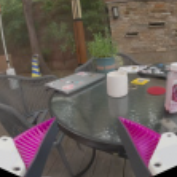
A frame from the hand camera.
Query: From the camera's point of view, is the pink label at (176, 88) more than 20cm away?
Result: yes
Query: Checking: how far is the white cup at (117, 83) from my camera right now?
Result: about 57cm
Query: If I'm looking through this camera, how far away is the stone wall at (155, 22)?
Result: about 297cm
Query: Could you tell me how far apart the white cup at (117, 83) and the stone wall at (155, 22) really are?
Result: about 329cm
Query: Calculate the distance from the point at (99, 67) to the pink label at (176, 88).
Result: about 61cm
